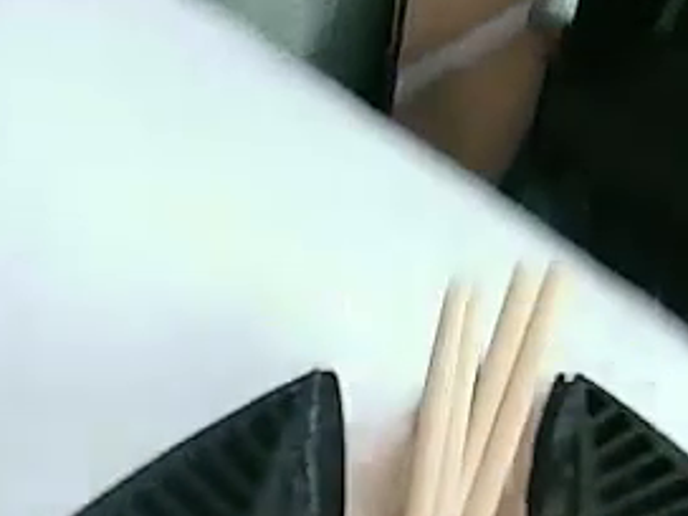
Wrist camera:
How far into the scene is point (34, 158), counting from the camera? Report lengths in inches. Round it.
18 inches
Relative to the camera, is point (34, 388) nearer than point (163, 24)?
yes
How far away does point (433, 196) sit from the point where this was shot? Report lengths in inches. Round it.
19 inches
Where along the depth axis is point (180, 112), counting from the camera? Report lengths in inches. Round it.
19 inches
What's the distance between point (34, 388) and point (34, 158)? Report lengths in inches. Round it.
4 inches
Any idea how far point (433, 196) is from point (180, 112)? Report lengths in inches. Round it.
4 inches
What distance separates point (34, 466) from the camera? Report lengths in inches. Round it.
14 inches
